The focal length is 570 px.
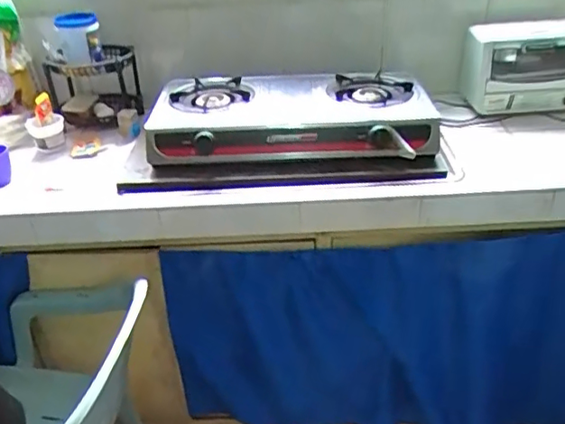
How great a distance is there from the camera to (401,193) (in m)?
1.296

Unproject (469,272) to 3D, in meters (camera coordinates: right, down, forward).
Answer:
(0.466, 0.152, 1.415)

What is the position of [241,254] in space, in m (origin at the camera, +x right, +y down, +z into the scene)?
(-0.098, 0.103, 1.362)

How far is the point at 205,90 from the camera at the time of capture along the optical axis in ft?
4.850

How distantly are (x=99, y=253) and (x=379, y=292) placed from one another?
2.280 ft

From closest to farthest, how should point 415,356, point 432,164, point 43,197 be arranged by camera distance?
point 432,164 < point 43,197 < point 415,356

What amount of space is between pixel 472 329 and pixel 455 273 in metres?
0.231

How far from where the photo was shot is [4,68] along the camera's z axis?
5.024 feet

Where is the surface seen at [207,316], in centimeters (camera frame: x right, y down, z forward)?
(-19.6, 27.1, 148.1)

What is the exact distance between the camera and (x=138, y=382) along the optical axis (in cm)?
161.1

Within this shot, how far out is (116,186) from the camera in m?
1.336

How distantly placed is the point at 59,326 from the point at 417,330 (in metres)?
0.926

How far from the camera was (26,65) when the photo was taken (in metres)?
1.547

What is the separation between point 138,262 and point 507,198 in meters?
0.856

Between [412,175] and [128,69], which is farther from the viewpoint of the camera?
[128,69]

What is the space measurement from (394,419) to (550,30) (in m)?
1.160

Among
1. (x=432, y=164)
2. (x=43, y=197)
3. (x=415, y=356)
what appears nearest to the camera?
(x=432, y=164)

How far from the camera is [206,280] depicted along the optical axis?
141.5cm

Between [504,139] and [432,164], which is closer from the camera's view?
[432,164]

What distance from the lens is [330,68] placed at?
1.362 meters

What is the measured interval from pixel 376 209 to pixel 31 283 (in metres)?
0.858

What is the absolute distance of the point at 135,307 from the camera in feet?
4.079

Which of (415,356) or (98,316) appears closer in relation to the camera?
(98,316)
